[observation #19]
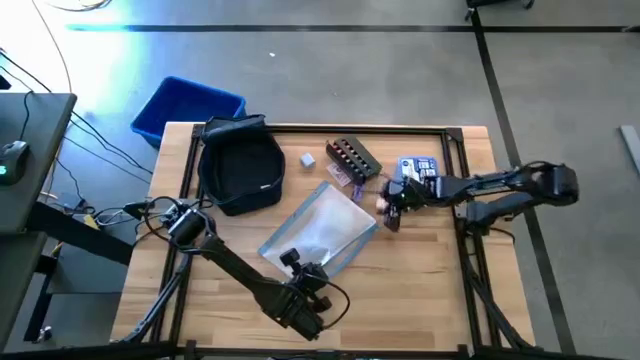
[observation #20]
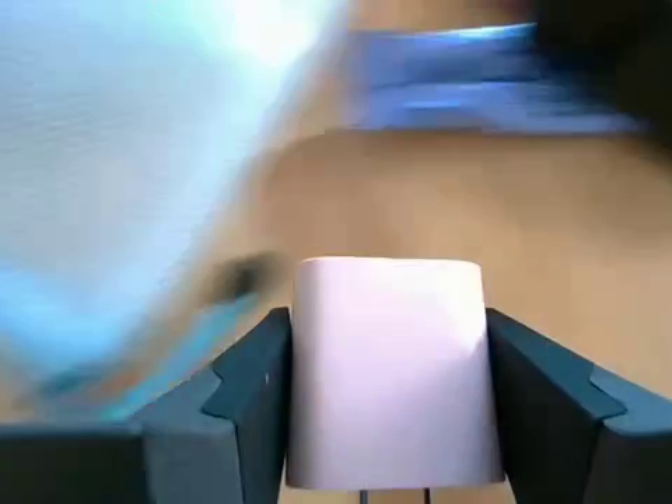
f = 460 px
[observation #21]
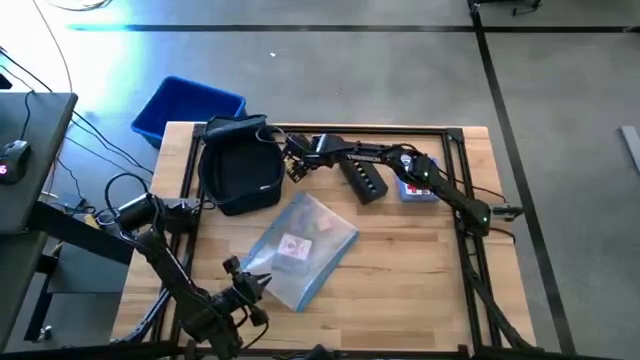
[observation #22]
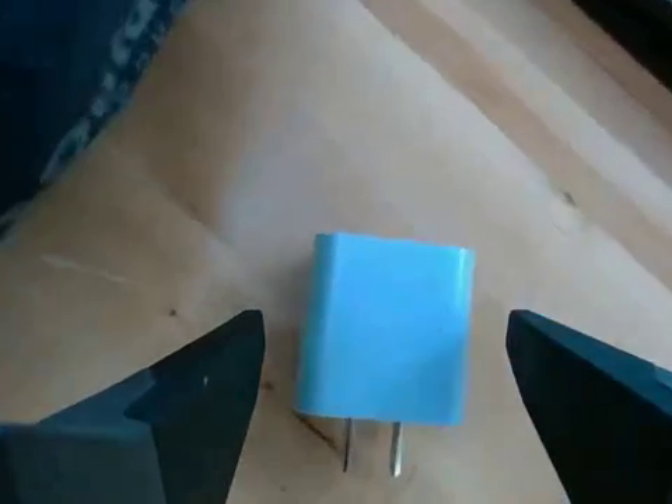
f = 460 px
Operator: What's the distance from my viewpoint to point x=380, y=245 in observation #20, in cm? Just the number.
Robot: 14.2
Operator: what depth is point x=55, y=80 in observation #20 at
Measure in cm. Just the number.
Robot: 16.7
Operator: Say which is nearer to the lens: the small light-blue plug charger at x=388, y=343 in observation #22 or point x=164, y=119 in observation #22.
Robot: small light-blue plug charger at x=388, y=343 in observation #22
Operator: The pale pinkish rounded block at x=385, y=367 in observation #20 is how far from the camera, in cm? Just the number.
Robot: 8.7
